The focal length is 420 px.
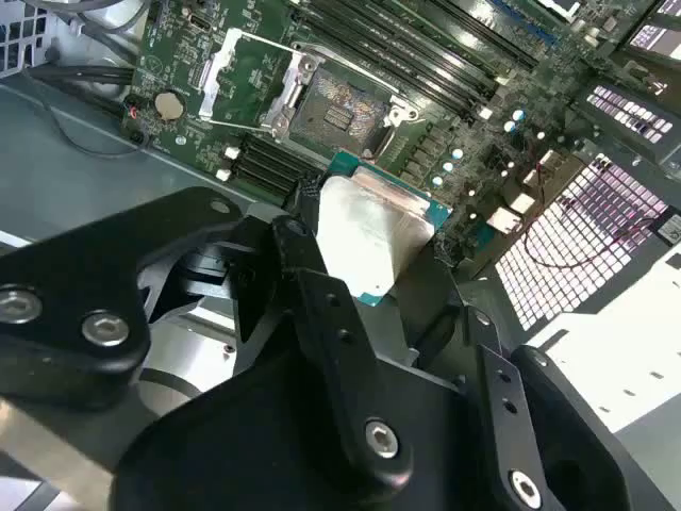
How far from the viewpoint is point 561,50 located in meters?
0.282

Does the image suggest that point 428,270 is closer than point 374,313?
Yes

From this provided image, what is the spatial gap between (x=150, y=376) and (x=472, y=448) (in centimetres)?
35.9

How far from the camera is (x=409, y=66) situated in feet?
0.950

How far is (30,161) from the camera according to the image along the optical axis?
25.7 cm

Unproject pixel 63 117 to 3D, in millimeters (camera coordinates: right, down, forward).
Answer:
(-200, -99, 303)

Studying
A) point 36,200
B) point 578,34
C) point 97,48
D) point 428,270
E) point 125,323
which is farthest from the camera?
point 97,48

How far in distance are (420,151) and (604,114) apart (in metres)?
0.121

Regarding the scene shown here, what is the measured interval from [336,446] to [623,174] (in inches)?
10.99

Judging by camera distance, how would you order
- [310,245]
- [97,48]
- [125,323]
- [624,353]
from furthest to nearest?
[624,353] > [97,48] > [310,245] > [125,323]

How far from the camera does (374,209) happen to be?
14.2 cm

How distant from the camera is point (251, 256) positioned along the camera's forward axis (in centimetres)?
10.6

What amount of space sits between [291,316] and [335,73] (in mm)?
246

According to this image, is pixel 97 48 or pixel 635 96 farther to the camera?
pixel 97 48

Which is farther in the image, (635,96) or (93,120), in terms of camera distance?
(93,120)

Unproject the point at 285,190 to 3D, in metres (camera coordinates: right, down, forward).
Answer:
(-0.043, -0.052, 0.347)

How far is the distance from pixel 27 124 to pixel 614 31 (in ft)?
1.262

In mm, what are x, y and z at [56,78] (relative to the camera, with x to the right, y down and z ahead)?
(-207, -129, 307)

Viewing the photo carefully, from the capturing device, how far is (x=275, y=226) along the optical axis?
0.365 ft

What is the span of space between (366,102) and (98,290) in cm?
26.9

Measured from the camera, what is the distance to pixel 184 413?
60mm

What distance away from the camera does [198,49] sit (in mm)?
288

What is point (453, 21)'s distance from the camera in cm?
27.0
